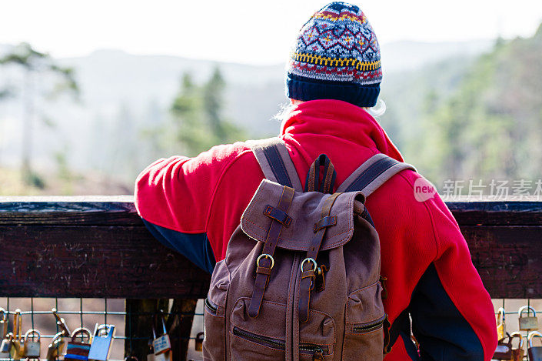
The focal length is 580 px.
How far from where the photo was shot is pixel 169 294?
2054 millimetres

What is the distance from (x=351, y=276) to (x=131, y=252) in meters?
0.93

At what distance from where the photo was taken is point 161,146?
167 feet

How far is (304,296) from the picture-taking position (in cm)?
139

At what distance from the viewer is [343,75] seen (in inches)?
67.3

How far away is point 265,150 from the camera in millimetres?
1651

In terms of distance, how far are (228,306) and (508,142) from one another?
59944mm

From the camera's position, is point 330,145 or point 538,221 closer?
point 330,145

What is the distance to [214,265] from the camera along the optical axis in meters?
1.79

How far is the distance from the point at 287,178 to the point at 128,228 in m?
0.71

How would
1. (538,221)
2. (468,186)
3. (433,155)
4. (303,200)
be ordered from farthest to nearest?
(433,155)
(468,186)
(538,221)
(303,200)

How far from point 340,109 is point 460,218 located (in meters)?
0.66

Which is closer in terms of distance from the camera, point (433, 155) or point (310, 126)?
point (310, 126)

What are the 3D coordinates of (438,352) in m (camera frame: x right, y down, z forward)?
(0.51, 0.53, 1.75)

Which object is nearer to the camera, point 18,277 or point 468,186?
point 18,277

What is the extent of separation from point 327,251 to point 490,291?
34.9 inches

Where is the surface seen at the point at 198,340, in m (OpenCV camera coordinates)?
(-0.28, 0.61, 2.19)

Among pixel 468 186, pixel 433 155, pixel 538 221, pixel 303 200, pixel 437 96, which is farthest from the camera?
pixel 437 96

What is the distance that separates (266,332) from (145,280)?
0.77m

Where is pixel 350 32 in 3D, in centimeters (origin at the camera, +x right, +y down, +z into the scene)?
(24, -44, 172)

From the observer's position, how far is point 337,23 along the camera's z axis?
1.73 metres

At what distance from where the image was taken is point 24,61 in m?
38.8

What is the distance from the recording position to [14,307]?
709 inches
